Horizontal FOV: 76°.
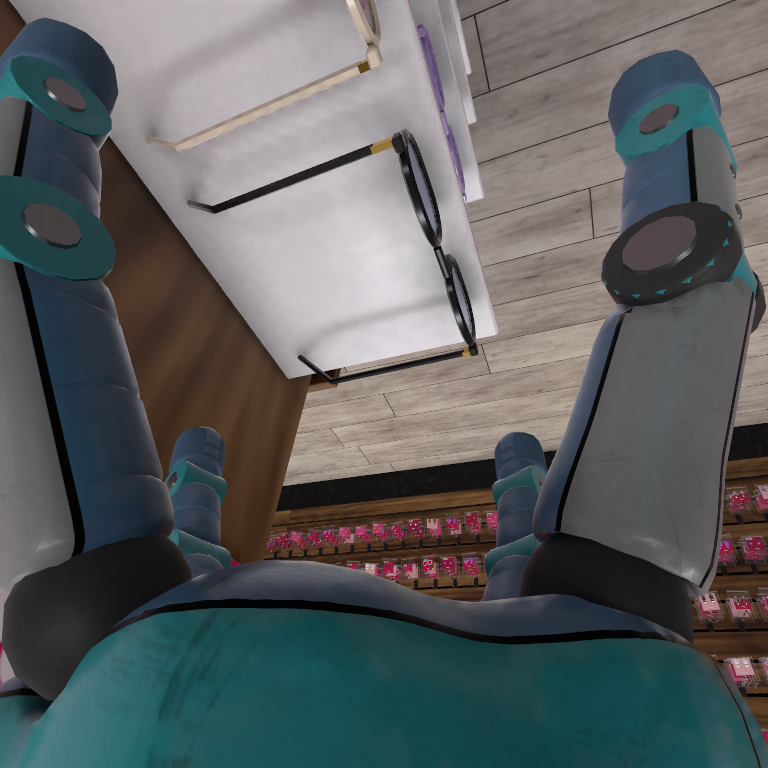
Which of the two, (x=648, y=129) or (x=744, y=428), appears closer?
(x=648, y=129)

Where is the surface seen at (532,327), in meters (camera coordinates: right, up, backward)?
(0.613, 0.233, -2.008)

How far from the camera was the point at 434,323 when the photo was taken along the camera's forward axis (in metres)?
0.334

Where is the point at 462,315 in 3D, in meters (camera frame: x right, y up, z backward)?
(0.044, 0.039, -0.274)

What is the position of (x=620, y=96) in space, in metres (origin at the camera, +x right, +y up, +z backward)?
(0.041, 0.050, -0.085)

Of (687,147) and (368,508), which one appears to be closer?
(687,147)

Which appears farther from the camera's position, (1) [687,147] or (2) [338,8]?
(2) [338,8]

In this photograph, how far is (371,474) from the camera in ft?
9.682

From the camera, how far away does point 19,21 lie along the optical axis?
0.734 ft

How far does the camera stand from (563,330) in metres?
2.005

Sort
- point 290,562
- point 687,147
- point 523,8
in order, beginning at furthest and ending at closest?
point 523,8, point 687,147, point 290,562

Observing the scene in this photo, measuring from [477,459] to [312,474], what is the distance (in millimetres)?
1018

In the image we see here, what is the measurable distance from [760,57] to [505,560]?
175.6cm

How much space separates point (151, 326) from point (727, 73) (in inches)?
66.40

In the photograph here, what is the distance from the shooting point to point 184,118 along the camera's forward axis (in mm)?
250

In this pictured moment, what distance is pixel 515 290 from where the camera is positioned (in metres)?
1.882

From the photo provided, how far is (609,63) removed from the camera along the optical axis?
1.317 meters

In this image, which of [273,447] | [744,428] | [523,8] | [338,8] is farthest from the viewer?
[744,428]

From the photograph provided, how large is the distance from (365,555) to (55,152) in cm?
271.4

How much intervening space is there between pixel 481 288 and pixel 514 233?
152.6cm

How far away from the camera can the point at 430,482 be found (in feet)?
9.052

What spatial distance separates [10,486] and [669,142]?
3.58 inches

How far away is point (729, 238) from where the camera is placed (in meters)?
0.054
